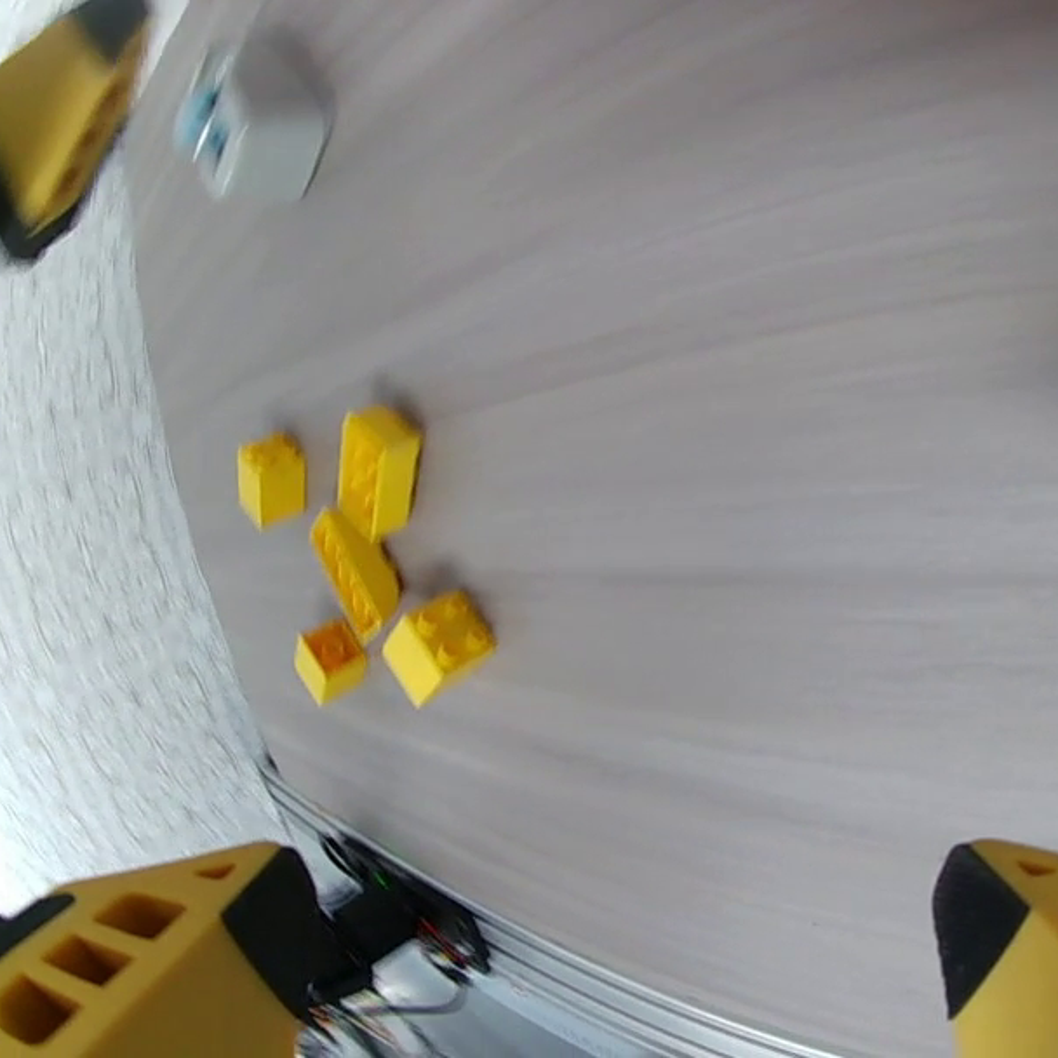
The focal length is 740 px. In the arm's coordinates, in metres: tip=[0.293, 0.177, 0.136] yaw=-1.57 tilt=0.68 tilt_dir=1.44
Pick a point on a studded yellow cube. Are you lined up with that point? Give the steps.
Studded yellow cube: at (435, 644)
Going straight down, the gripper lands at: (946, 579)
Error right in the image ~ -0.189 m
Error up in the image ~ -0.075 m
Image right, in the arm's axes = (cos(yaw), sin(yaw)) = (cos(-1.57), sin(-1.57)) = (0.001, -1.000)
Image up, in the arm's axes = (-sin(yaw), cos(yaw)) = (1.000, 0.001)
Move = error right * image right + error up * image up = -0.189 * (0.001, -1.000) + (-0.075) * (1.000, 0.001) = (-0.075, 0.189) m
New position = tip + move = (0.293, 0.177) + (-0.075, 0.189) = (0.218, 0.366) m
Length of the move = sqrt((-0.075)**2 + 0.189**2) = 0.203 m
Lined up (within 0.02 m)? 0.203 >= 0.02, so no
